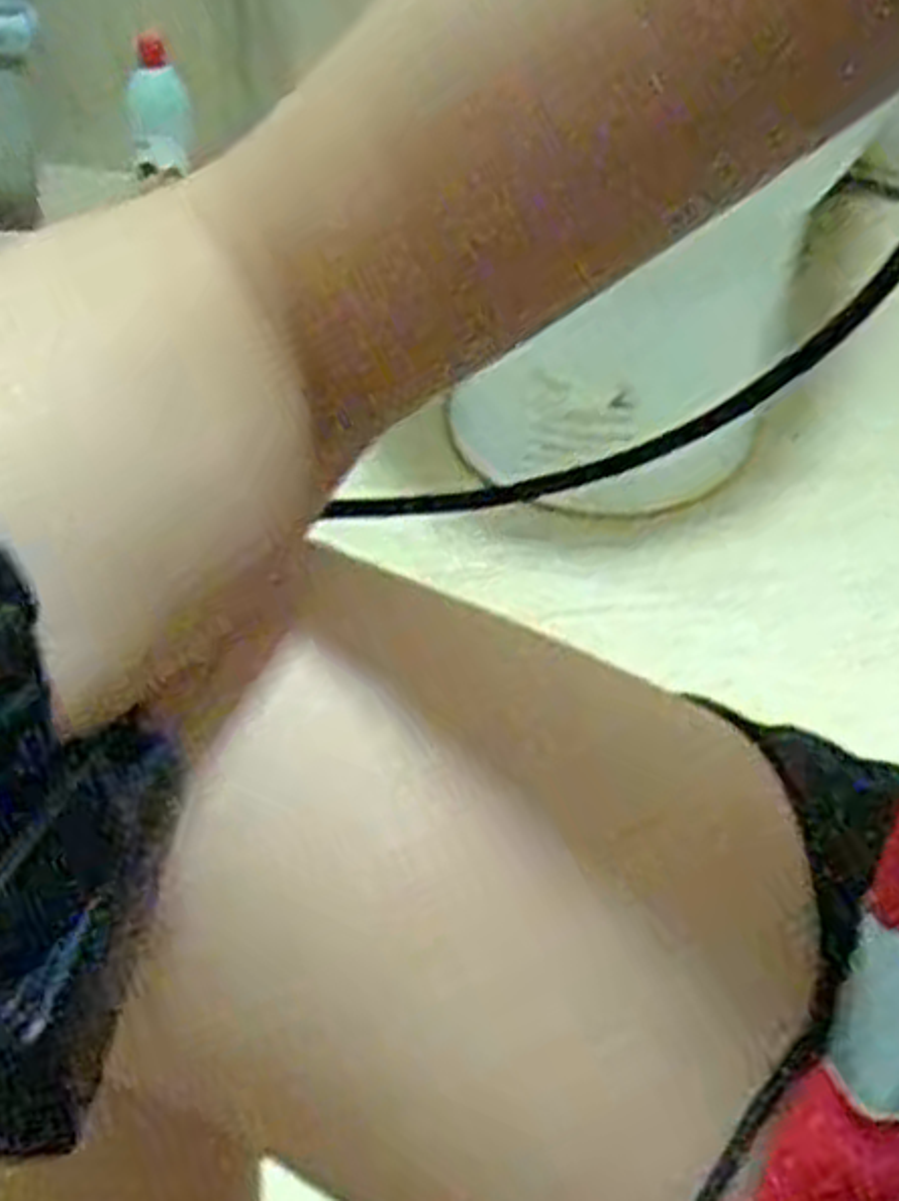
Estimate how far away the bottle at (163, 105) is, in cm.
123.7
